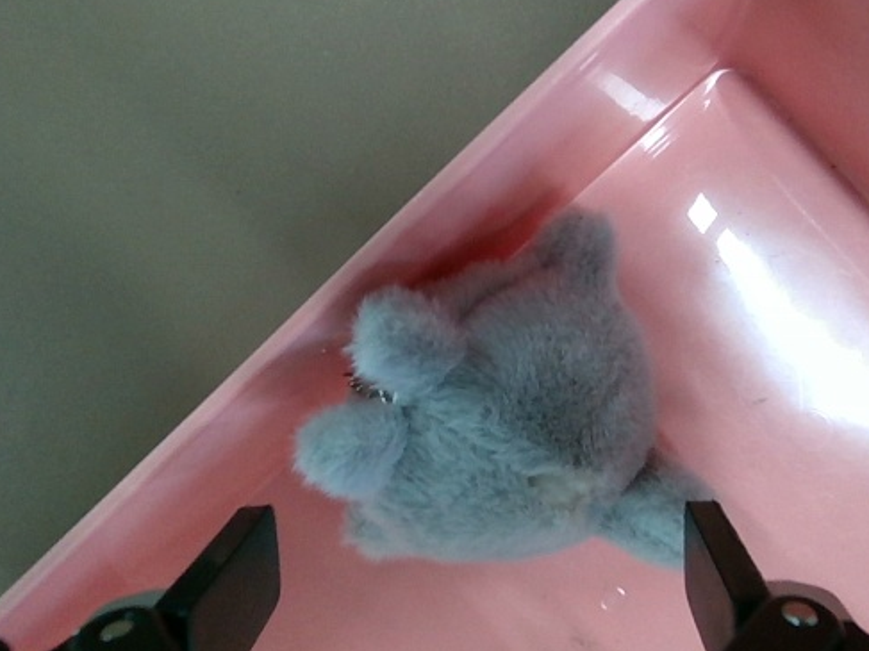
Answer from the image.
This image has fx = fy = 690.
gripper line-up move for the grey plush toy:
6mm to the right and 25mm up
gripper line-up move for the pink bin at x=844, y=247:
112mm to the right and 59mm up
end effector to the pink bin axial:
60mm
the grey plush toy distance from viewpoint:
161mm
